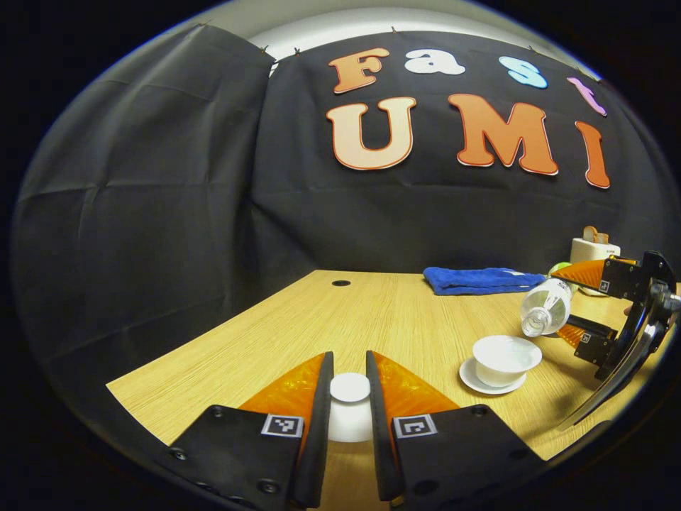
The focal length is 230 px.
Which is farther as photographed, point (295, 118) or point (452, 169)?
point (295, 118)

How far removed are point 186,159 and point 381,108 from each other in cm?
67.0

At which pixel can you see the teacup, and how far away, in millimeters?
[506, 358], 176 millimeters

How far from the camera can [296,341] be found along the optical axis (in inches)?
13.49

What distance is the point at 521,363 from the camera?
158 mm

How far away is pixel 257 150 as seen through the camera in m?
0.80

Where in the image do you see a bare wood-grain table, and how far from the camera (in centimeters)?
[333, 327], 39.9 centimeters

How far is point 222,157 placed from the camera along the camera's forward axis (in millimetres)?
614

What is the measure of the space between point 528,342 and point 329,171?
2.557 ft

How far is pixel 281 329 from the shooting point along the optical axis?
0.38 metres

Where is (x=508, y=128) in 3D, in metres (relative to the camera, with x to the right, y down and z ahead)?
(0.552, -0.486, 0.476)

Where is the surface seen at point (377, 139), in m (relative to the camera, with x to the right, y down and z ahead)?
(0.124, -0.452, 0.678)

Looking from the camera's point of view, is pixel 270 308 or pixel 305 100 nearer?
pixel 270 308

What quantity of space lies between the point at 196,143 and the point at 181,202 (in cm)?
21.8

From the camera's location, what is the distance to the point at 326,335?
0.37 m

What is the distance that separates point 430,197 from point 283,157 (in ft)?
1.87

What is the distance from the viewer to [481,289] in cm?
51.3

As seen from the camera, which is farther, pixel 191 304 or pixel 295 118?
pixel 295 118

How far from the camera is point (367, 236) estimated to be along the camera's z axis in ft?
2.48
